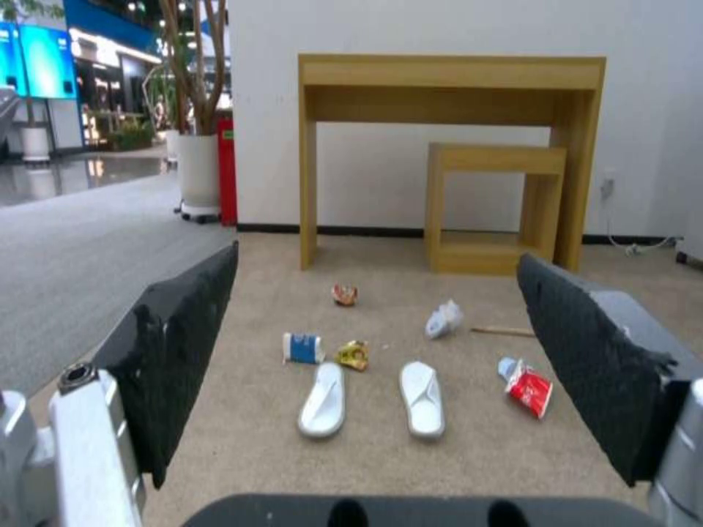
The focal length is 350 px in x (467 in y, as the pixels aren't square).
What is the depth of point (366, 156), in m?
2.198
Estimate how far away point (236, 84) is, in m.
2.128
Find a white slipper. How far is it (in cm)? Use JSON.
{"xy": [421, 392], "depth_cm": 88.5}
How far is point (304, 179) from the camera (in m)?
1.654
